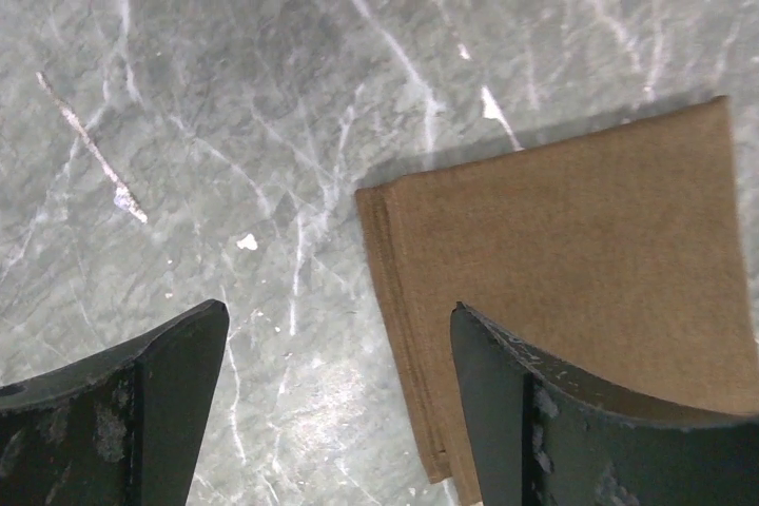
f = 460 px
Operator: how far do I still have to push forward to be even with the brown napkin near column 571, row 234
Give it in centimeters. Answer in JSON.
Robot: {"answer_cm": 12.3}
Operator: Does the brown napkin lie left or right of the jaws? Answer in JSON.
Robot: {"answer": "right"}
